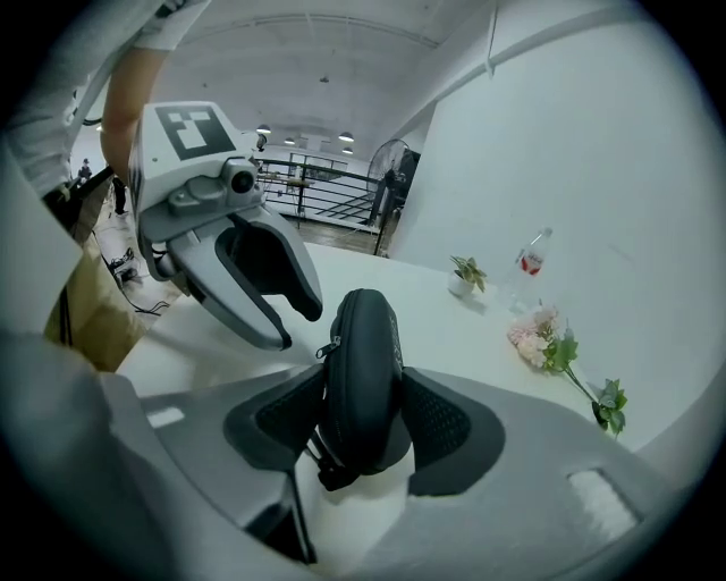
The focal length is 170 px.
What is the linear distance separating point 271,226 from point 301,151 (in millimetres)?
4978

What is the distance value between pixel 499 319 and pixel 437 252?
0.925 metres

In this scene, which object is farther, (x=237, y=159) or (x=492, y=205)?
(x=492, y=205)

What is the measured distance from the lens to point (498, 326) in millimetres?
288

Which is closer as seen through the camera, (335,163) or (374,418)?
(374,418)

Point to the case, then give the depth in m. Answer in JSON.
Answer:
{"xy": [360, 364], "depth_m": 0.094}

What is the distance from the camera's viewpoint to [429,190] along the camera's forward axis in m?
1.394

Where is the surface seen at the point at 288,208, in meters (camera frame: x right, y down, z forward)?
(-1.580, -1.587, 3.243)

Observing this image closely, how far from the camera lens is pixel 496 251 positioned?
663 mm

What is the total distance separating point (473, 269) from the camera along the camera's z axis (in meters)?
0.316

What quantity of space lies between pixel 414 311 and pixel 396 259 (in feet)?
5.719

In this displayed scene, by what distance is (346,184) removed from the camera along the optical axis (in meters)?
3.166

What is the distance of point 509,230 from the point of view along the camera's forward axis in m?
0.596

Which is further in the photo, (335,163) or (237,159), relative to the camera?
(335,163)

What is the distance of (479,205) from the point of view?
0.790 metres

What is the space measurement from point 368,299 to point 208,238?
0.120m

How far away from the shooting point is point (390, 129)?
10.709 feet

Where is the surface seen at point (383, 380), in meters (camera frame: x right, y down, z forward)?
(0.011, 0.055, 0.090)
